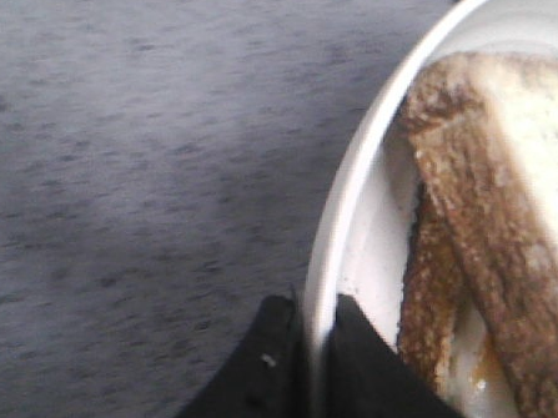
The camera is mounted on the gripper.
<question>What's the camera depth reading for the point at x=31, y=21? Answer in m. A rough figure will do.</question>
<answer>0.18 metres</answer>
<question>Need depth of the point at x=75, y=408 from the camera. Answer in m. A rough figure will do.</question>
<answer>0.18 metres</answer>
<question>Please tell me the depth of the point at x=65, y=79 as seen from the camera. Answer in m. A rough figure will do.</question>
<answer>0.18 metres</answer>
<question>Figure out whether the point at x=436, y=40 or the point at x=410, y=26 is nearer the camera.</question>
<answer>The point at x=436, y=40</answer>
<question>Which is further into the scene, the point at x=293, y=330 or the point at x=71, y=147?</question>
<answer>The point at x=71, y=147</answer>
